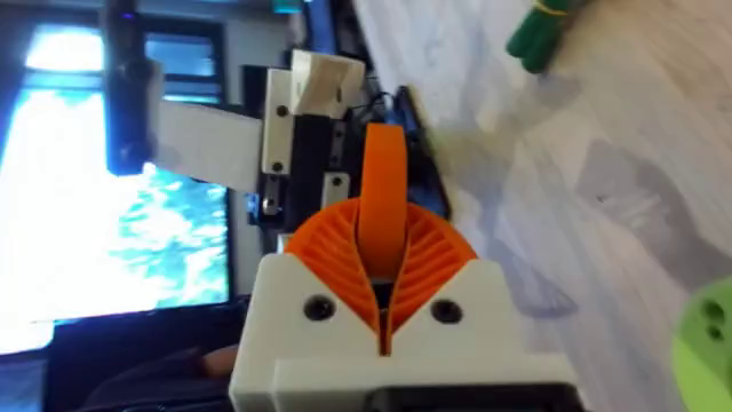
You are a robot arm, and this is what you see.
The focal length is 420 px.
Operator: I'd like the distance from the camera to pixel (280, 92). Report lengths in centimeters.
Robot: 29.5 cm
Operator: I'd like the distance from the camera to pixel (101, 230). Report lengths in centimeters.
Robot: 256.8 cm
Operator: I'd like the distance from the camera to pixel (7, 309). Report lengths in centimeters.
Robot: 218.6 cm
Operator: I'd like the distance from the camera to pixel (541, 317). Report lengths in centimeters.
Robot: 31.7 cm
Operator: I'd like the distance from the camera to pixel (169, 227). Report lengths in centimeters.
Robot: 267.8 cm
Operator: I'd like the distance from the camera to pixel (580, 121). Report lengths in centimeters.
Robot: 27.2 cm
